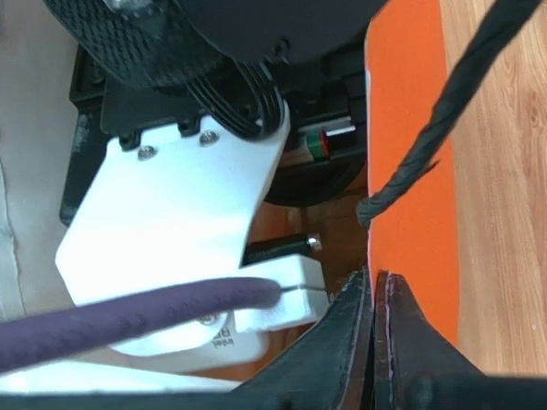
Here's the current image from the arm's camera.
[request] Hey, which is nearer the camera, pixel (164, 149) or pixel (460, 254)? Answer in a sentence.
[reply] The closer one is pixel (164, 149).
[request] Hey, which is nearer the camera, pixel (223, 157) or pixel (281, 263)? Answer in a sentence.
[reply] The closer one is pixel (281, 263).
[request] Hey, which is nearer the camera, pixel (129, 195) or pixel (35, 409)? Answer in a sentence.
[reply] The closer one is pixel (35, 409).
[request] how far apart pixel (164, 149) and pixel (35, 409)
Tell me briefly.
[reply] 164 mm
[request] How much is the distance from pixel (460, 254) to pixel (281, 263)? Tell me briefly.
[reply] 257 mm
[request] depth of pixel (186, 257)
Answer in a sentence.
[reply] Its depth is about 169 mm.
